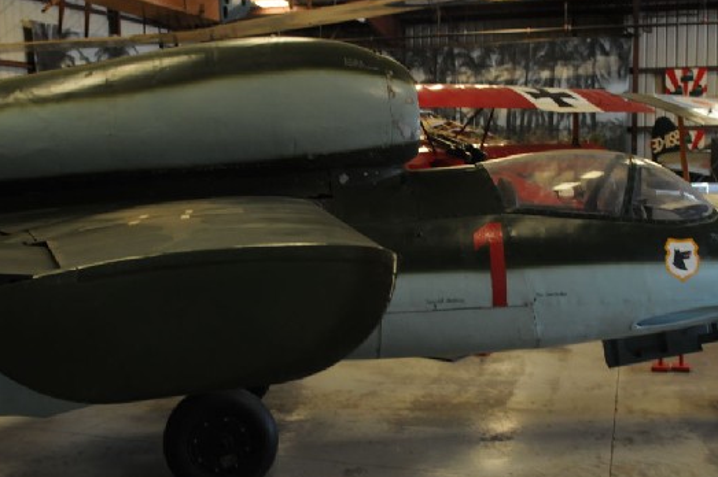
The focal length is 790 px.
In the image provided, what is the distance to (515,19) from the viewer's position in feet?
85.2

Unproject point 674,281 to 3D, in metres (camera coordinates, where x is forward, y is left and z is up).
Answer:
(4.75, -1.92, -0.26)

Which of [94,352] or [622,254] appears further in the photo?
[622,254]

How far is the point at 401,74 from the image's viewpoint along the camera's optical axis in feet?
14.5

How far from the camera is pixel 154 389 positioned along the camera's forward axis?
2750 millimetres

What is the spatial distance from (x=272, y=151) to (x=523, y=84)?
19.3 meters

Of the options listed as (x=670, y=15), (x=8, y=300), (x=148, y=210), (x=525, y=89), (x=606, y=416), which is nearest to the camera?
(x=8, y=300)

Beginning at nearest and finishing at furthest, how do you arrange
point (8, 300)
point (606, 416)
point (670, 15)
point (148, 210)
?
point (8, 300), point (148, 210), point (606, 416), point (670, 15)

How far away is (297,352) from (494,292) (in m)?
2.12

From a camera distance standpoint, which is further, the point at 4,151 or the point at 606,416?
the point at 606,416

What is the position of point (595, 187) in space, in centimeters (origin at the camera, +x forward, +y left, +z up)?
(493, -148, 32)

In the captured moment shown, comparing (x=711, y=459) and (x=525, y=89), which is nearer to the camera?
(x=711, y=459)

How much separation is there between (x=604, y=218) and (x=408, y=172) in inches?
48.6

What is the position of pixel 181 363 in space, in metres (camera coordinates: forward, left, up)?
(2.72, 0.61, -0.44)

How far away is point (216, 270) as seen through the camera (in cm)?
261

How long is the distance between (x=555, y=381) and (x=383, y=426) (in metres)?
1.84

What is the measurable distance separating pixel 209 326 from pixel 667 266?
125 inches

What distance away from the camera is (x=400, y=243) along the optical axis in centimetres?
459

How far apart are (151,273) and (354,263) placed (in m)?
0.67

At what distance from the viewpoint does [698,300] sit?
480 cm

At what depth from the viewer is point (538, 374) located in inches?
267

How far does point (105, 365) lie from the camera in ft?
8.85

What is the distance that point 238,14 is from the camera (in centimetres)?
943
